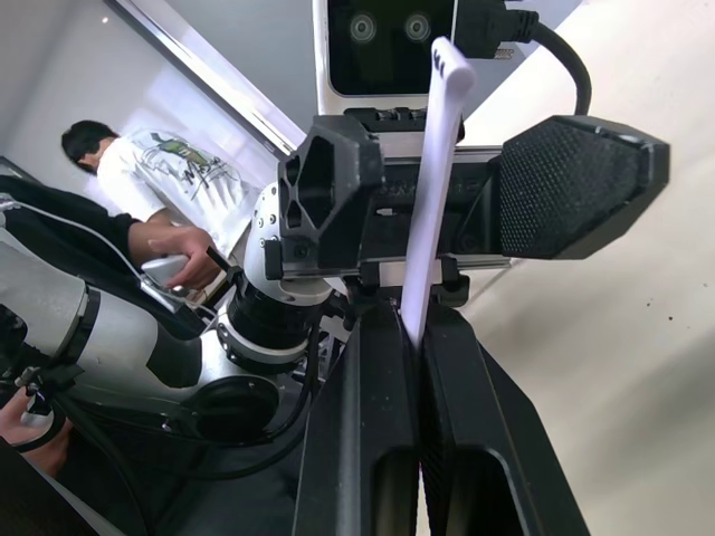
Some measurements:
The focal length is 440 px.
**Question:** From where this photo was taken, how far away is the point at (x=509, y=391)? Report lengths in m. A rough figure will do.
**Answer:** approx. 0.07 meters

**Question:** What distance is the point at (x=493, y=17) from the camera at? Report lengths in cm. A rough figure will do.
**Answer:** approx. 14 centimeters

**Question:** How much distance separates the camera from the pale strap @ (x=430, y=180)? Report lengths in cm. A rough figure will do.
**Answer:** approx. 7 centimeters

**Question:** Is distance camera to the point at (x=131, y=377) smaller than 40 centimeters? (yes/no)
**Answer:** yes

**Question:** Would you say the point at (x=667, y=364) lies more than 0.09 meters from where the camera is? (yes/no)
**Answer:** yes

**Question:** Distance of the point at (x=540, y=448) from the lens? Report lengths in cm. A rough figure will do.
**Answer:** approx. 6 centimeters

